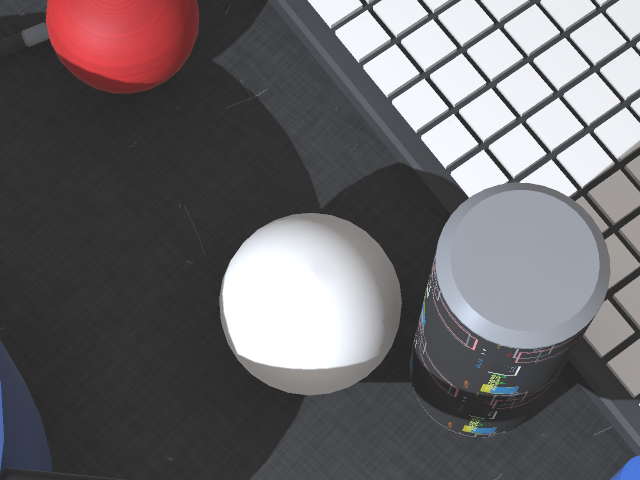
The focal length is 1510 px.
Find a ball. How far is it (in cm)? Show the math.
Position in the image: (310, 304)
Edges: (246, 240), (374, 368)
Size in the image = √((374 − 246)² + (368 − 240)²) = 181 px
Actual size ≈ 6.5 cm
Distance from the camera = focal length × actual size / size in the image = 1510 × 6.5 / 181 = 54.2 cm
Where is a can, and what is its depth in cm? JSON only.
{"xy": [505, 306], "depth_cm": 45.0}
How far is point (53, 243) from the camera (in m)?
0.60
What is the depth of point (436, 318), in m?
0.48
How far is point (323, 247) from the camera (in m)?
0.53
